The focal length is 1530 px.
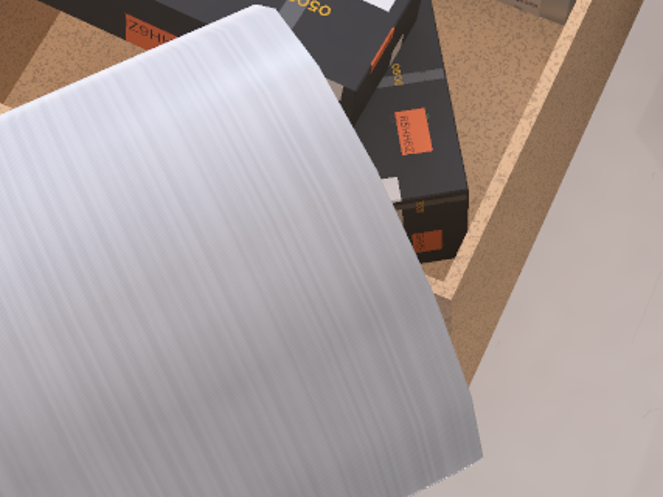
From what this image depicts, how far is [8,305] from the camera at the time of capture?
218 mm

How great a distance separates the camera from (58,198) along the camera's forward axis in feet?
0.735

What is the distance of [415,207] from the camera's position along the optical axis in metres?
0.724

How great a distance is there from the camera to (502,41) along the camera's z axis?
2.748ft

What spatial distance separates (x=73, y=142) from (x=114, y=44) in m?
0.634

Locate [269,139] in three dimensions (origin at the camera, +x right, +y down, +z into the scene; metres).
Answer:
(-0.009, -0.016, 0.225)

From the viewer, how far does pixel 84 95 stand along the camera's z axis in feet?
0.788

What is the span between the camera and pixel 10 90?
2.771 feet

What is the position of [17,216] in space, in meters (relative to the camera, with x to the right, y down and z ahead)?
(-0.045, -0.005, 0.223)

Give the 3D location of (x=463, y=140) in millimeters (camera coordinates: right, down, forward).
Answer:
(71, -58, 815)

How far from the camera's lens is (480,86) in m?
0.827

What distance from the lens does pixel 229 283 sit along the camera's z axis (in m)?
0.219

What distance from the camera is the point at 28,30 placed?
838 millimetres
